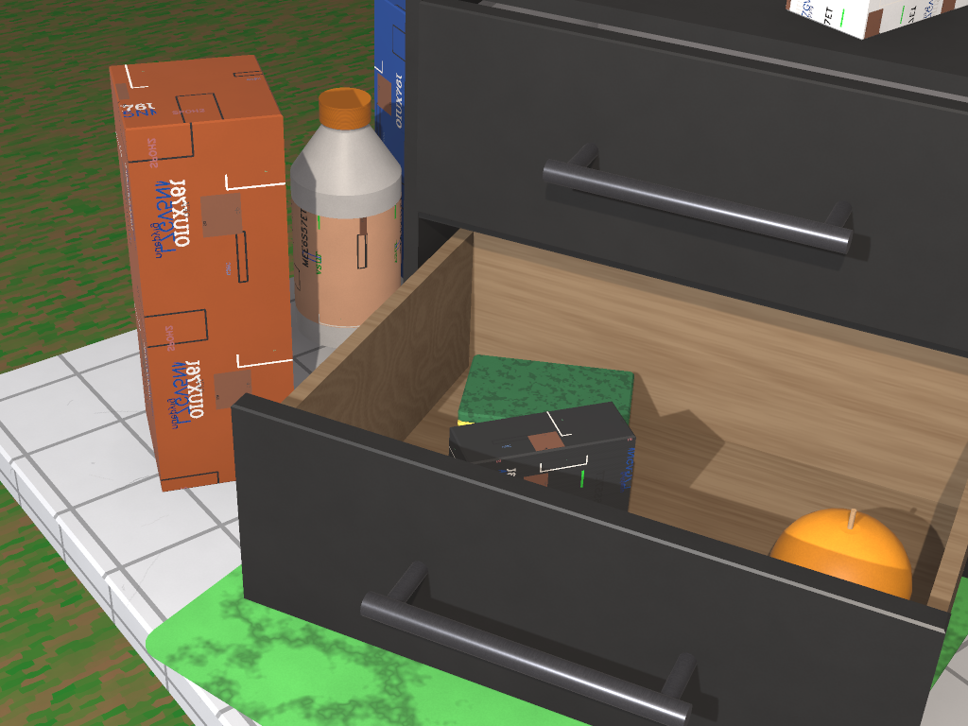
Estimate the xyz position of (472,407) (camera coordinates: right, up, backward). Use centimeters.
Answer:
(-0.6, -2.4, -79.8)

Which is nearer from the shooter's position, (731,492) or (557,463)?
(557,463)

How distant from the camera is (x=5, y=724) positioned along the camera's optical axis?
1.613 m

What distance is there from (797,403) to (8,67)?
2.595 metres

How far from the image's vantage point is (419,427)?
0.838m

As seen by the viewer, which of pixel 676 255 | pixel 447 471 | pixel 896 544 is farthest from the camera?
pixel 676 255

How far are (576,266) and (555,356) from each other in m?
0.062

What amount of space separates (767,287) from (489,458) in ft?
0.521

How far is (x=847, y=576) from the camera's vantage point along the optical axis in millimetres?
669

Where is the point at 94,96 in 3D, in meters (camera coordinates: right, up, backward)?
(-0.762, 0.520, -2.957)

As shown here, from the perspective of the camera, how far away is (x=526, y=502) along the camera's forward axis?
612 mm

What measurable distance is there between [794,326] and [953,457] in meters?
0.106

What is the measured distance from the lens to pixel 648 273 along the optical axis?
75.8cm

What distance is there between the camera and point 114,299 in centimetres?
233.6

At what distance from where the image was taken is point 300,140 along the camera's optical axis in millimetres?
2828

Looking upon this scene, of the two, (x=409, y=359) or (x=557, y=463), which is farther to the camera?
(x=409, y=359)

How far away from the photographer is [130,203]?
719 mm

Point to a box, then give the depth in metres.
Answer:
(204, 251), 0.731 metres
